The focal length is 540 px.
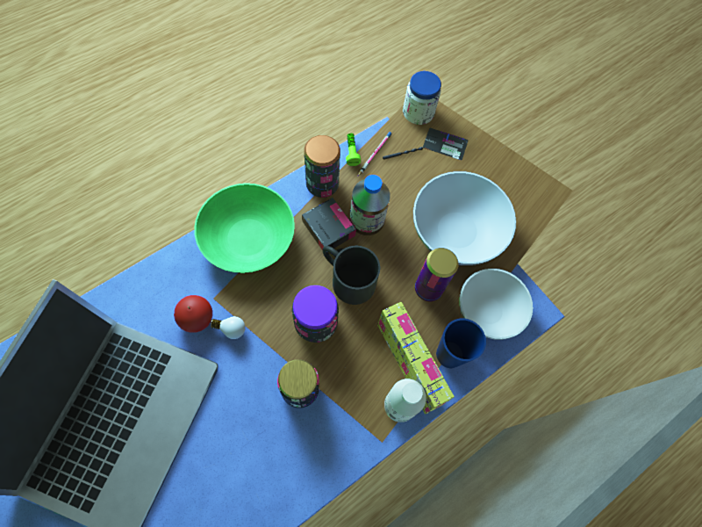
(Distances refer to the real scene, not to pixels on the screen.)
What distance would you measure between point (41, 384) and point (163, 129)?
54.89 inches

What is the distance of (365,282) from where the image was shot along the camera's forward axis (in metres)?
1.011

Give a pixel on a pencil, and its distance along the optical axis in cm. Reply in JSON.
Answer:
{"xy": [375, 153], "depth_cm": 111.5}

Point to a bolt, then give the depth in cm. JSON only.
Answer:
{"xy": [352, 151], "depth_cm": 109.5}

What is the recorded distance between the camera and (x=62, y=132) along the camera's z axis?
1.994m

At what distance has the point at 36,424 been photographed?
2.749ft

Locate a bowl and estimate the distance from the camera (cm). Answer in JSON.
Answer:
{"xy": [244, 227], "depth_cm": 104.1}

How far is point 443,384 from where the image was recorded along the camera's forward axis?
0.861 meters

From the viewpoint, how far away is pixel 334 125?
6.765 ft

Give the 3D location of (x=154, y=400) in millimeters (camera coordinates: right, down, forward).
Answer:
(-328, 227, 907)

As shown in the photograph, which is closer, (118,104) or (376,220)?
(376,220)

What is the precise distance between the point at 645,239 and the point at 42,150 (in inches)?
85.93

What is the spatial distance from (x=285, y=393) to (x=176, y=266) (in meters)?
0.343

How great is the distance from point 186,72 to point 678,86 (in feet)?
6.477

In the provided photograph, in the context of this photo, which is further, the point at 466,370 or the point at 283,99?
the point at 283,99

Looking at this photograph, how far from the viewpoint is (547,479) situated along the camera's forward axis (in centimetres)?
83.2

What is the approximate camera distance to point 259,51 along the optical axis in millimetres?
2179

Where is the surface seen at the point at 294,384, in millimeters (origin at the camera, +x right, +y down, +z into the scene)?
(-87, 186, 842)

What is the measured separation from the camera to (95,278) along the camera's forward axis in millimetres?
1789
